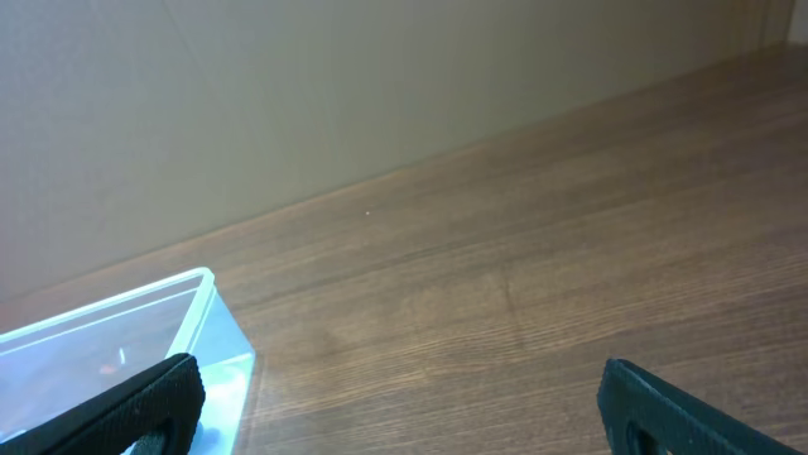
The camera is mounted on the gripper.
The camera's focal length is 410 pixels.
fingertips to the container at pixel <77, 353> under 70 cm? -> Yes.
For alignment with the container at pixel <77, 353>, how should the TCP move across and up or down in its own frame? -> Left 29.2 cm, down 18.5 cm.
